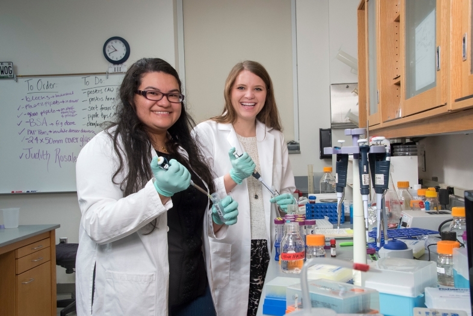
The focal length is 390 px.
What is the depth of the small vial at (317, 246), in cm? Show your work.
Edge pixels: (315, 234), (315, 257)
True span ≈ 7.5 cm
Apparent span = 257 − 234 = 23 px
Depth = focal length × true span ÷ apparent span = 390 × 7.5 ÷ 23 = 127.2 cm
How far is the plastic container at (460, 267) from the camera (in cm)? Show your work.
Edge pixels: (459, 247), (462, 288)
True span ≈ 9.2 cm
Apparent span = √((462 − 459)² + (288 − 247)²) = 41 px
Depth = focal length × true span ÷ apparent span = 390 × 9.2 ÷ 41 = 87.5 cm
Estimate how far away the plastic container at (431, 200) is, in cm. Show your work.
Edge pixels: (432, 188), (432, 210)
True span ≈ 9.8 cm
Apparent span = 210 − 188 = 22 px
Depth = focal length × true span ÷ apparent span = 390 × 9.8 ÷ 22 = 173.7 cm
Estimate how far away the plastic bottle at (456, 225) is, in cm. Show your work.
Edge pixels: (463, 206), (464, 244)
True span ≈ 11.7 cm
Apparent span = √((464 − 463)² + (244 − 206)²) = 38 px
Depth = focal length × true span ÷ apparent span = 390 × 11.7 ÷ 38 = 120.1 cm
